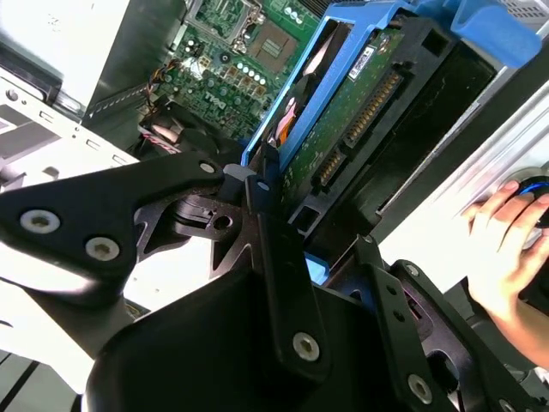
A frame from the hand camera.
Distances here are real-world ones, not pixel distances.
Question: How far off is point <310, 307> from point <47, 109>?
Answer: approx. 264 millimeters

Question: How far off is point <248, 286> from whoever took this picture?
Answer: approx. 82 millimeters

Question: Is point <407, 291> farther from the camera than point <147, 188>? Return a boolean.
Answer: true

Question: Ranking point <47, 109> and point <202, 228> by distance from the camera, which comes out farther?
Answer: point <47, 109>

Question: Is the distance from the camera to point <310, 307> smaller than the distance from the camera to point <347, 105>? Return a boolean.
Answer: true

